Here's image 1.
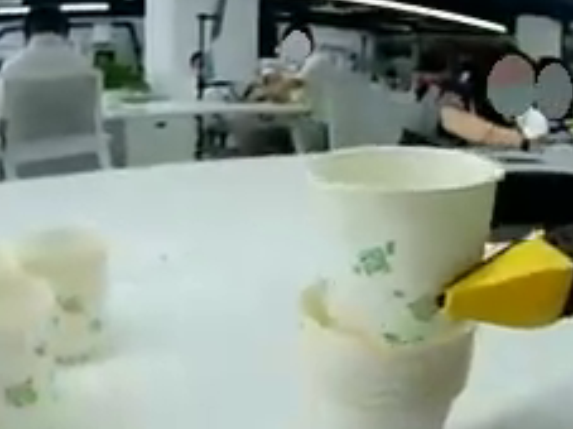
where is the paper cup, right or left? right
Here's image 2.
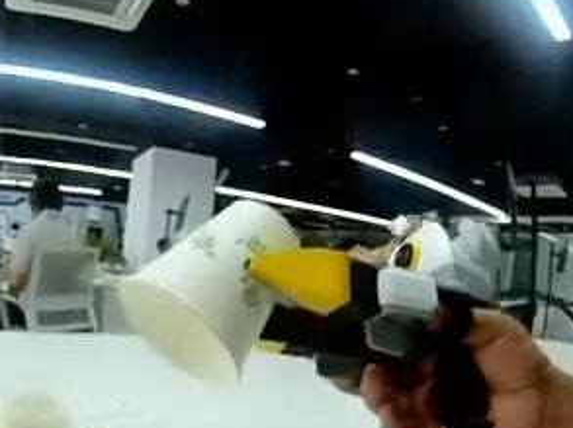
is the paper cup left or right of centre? left
